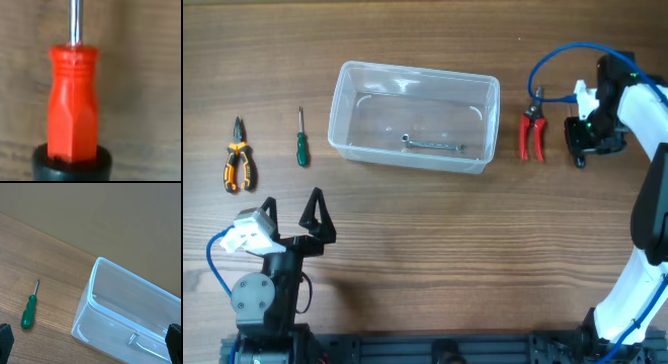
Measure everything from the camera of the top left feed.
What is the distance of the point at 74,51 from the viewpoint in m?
0.07

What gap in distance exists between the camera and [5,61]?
0.288 ft

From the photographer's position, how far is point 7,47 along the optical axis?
87mm

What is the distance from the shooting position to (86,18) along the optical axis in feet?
0.28

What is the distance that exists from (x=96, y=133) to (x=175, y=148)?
0.03 meters

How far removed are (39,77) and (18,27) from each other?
0.01 m

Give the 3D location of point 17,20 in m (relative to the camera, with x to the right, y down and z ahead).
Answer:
(-0.017, -0.017, 0.085)

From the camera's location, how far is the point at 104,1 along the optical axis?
0.276ft

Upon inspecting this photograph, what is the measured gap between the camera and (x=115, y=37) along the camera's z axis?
86 mm

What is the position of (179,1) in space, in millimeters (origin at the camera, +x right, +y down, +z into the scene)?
(20, -20, 84)

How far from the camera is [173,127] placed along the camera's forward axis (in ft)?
0.30

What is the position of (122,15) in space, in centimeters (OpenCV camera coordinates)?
(0.7, -1.7, 8.5)

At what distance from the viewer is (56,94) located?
0.07m

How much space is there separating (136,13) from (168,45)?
0.01 metres

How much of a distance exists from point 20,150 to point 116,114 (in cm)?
2.8

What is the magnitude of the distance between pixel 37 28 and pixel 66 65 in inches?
0.75

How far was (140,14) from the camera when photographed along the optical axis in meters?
0.09
